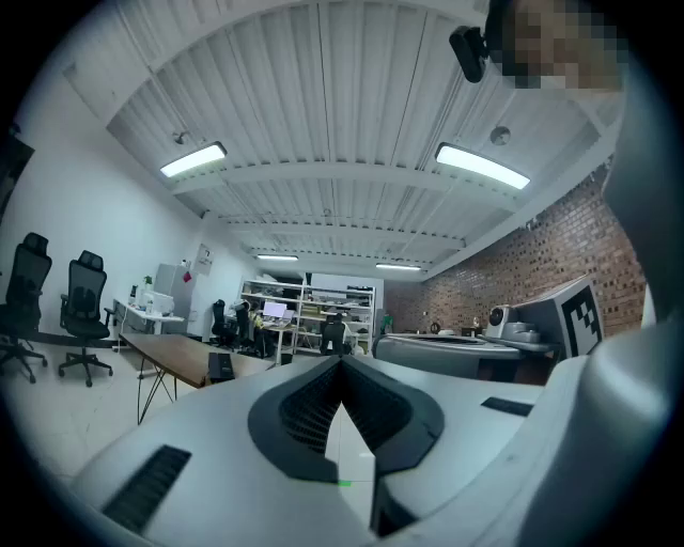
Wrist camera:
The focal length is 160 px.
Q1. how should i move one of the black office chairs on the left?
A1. hold it by the backrest and roll it slowly on its wheels.

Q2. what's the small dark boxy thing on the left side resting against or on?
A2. the brown wooden table

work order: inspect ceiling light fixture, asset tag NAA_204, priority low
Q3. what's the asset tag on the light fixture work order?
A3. the asset tag is NAA_204.

Q4. Quick one: depth of the spot @ x=221, y=366?
A4. approximately 0.61m

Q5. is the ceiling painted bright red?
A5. no, it's white

